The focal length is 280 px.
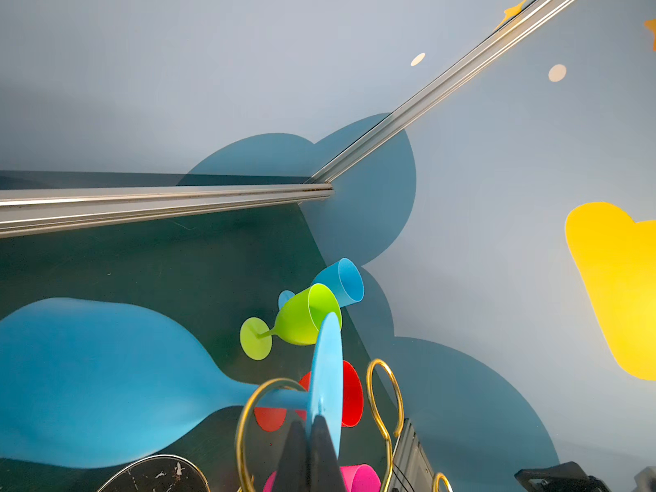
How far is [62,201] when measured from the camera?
0.27 meters

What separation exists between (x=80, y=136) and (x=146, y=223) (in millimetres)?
160

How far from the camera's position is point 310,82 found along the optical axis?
0.40m

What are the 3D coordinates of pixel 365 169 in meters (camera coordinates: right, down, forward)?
(0.094, -0.181, 0.759)

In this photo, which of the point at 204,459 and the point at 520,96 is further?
the point at 520,96

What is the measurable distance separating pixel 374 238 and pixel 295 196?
26.5cm

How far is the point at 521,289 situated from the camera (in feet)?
2.15

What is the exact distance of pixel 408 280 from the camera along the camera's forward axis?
76.5cm

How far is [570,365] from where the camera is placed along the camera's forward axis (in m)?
0.64

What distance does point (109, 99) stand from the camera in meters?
0.25

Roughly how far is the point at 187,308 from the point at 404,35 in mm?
480

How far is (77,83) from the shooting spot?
224 millimetres

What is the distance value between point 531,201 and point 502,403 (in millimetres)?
472

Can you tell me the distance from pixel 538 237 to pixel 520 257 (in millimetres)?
50

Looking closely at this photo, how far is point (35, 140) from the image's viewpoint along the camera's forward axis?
246 millimetres

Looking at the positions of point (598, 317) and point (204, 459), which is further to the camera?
point (598, 317)

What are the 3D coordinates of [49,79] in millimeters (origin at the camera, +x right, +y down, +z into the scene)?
(-217, -121, 210)

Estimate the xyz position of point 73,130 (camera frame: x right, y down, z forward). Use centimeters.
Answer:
(-24.6, -10.4, 25.9)

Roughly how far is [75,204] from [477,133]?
70.9 centimetres

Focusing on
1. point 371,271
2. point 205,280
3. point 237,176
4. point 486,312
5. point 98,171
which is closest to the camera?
point 98,171

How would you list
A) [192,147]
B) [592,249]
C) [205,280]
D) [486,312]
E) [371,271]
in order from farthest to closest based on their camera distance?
1. [371,271]
2. [486,312]
3. [592,249]
4. [205,280]
5. [192,147]

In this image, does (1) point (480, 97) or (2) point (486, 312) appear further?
(2) point (486, 312)

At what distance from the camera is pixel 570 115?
1.892 ft
